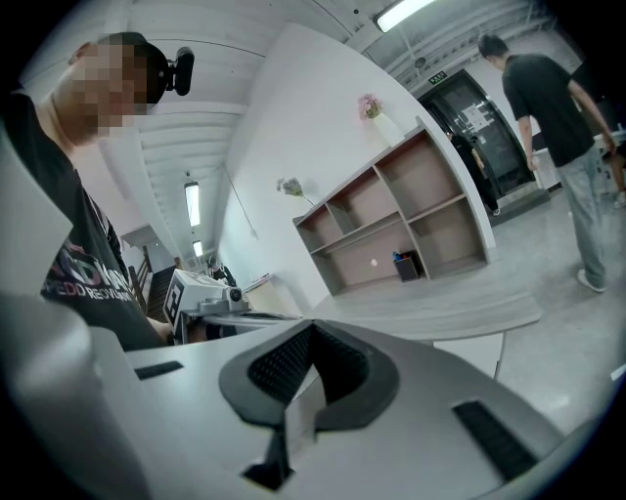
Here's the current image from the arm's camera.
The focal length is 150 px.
How far is the surface at (x=238, y=164) from where the picture was taken? Roughly is fine. It's about 144 cm away.
From this vantage point, how far off is the surface at (x=243, y=262)? Roughly is fine. Somewhere near 231 cm.
distance the surface at (x=308, y=218) and the surface at (x=389, y=243)
Roughly is fine. My estimate is 46 cm.
